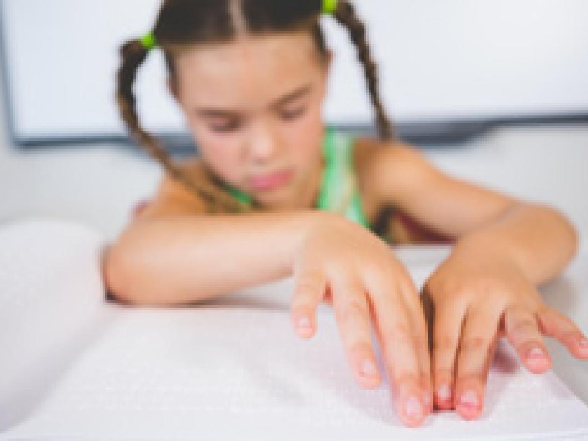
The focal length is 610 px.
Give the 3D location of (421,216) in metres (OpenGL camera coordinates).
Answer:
(0.14, 0.00, -0.67)

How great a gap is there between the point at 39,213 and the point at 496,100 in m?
0.98

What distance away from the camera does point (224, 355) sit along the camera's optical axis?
310mm

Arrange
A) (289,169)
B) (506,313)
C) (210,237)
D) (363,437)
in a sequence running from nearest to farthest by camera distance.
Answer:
(363,437) → (506,313) → (210,237) → (289,169)

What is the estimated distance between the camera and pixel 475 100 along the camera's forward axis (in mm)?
1217

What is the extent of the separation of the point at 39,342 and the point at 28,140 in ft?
3.39

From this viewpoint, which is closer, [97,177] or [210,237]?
[210,237]

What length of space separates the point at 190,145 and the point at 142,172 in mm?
121

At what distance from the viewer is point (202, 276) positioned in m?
0.41

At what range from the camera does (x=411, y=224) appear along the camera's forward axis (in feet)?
2.37

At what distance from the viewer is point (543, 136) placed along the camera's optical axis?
4.05 ft

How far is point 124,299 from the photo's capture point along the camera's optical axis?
1.49 feet

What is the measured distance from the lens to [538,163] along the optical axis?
1249 millimetres

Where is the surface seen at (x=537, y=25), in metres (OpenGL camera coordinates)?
(0.48, 0.39, -1.19)

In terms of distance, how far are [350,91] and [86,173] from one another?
1.90 feet

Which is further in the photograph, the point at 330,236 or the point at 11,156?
the point at 11,156

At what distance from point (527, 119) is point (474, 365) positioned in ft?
3.48

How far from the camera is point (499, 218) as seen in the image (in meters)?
0.55

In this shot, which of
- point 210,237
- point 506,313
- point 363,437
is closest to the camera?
point 363,437

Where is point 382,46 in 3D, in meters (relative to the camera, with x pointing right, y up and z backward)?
(0.18, 0.35, -1.21)

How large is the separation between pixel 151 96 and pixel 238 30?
0.76 meters

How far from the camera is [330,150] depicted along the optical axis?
742mm
